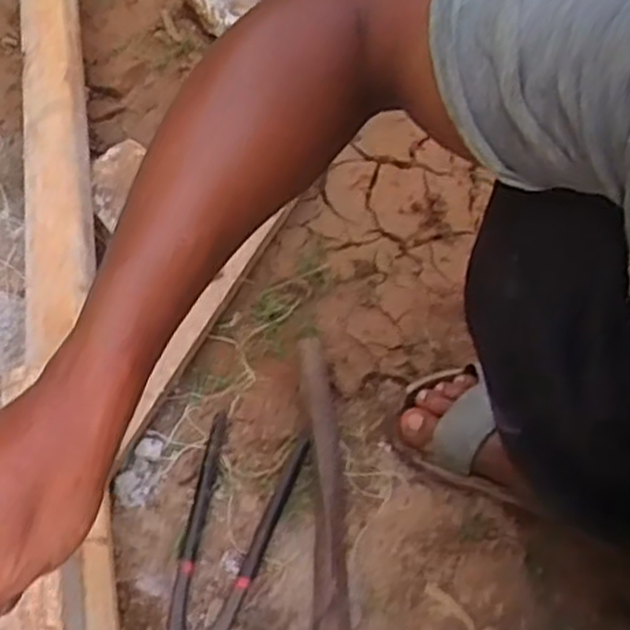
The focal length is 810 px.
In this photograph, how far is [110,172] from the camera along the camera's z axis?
697 millimetres

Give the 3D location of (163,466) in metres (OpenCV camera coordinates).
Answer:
(-0.123, 0.122, 0.652)

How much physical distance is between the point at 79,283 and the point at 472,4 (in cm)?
39.9

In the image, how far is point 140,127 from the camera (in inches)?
32.79

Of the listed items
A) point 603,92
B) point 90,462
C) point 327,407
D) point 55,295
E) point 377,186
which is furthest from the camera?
point 377,186

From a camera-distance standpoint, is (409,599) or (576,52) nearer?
(576,52)

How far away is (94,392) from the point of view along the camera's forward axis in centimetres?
29.3

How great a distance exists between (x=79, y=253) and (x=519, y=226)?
402 mm

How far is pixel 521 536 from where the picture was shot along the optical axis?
65.0 cm

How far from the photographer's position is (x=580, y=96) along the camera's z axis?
10.43 inches

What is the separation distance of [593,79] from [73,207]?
482mm

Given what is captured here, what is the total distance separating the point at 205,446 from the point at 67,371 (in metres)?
0.37

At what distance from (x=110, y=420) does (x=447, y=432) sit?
407 mm

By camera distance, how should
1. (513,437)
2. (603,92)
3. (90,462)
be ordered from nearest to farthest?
(603,92), (90,462), (513,437)

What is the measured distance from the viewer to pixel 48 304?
1.948ft

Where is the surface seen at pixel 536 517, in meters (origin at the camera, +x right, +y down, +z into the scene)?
(0.173, 0.158, 0.655)

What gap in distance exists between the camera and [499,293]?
36.8cm

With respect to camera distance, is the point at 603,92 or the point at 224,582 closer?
the point at 603,92

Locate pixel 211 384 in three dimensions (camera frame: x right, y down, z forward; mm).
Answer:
(-90, 60, 696)

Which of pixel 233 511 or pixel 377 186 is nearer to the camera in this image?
pixel 233 511

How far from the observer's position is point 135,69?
33.64 inches

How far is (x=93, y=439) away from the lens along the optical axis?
29.2 cm

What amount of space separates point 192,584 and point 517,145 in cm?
44.9
